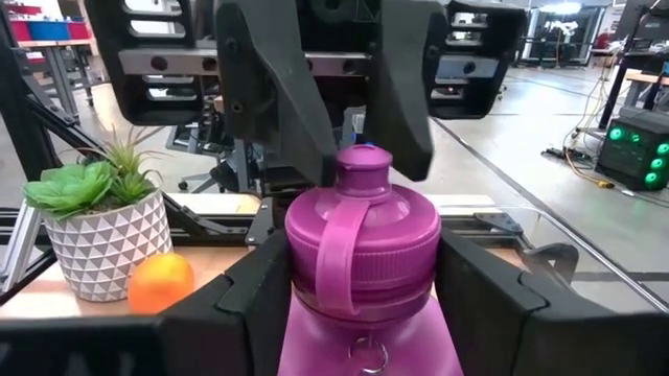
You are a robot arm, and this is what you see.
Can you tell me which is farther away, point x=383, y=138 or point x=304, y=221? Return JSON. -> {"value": "point x=383, y=138"}
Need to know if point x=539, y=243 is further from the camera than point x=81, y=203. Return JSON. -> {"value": true}
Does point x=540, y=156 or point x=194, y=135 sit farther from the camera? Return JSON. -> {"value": "point x=540, y=156"}
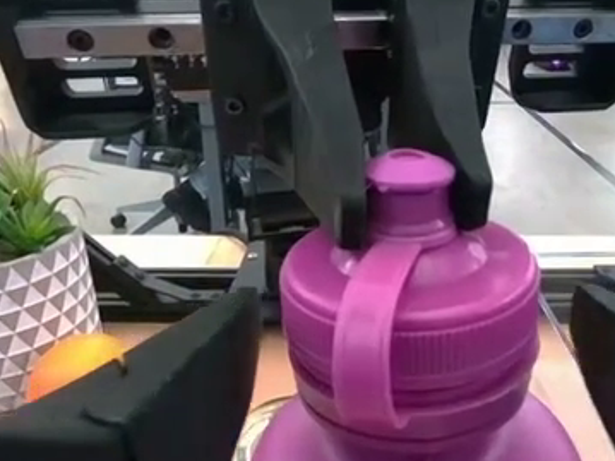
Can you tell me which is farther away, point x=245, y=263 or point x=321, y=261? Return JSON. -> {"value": "point x=245, y=263"}
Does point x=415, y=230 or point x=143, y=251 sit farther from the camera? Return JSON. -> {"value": "point x=143, y=251"}
